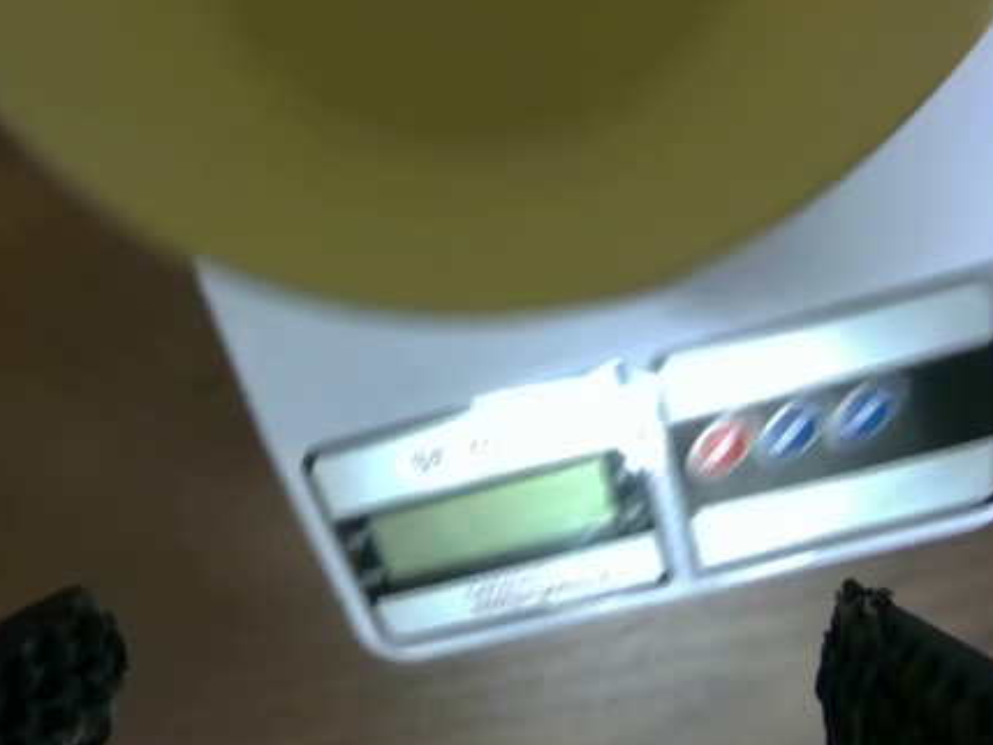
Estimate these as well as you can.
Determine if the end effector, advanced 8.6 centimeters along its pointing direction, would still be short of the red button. no
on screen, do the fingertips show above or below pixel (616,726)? above
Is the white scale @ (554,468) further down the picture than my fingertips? no
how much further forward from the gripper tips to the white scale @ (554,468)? 6.2 centimeters
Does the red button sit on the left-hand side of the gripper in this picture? no
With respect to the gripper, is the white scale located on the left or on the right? right
